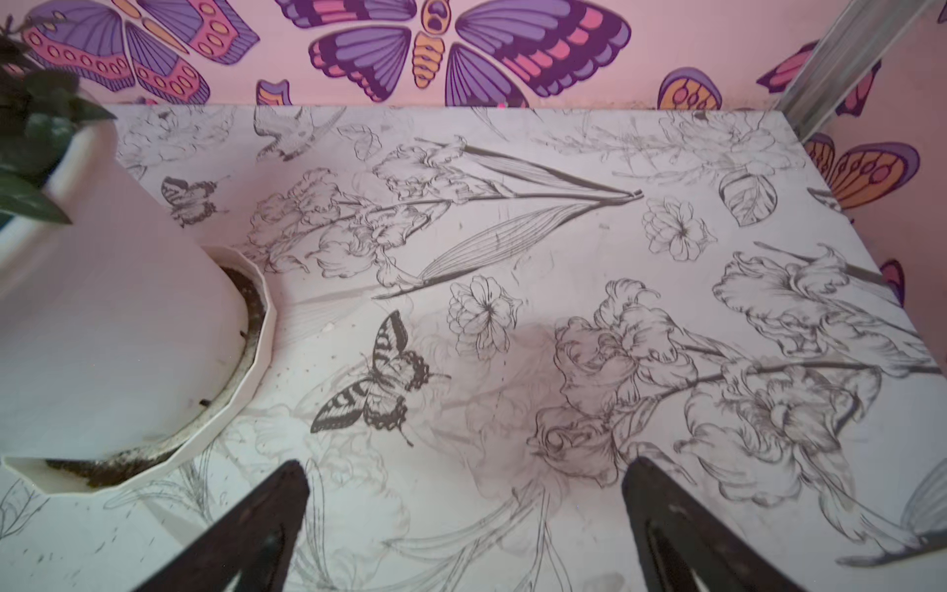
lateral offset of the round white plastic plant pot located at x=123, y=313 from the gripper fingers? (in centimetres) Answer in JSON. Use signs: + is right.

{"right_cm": -15.7}

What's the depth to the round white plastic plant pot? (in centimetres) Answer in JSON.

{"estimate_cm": 15.2}

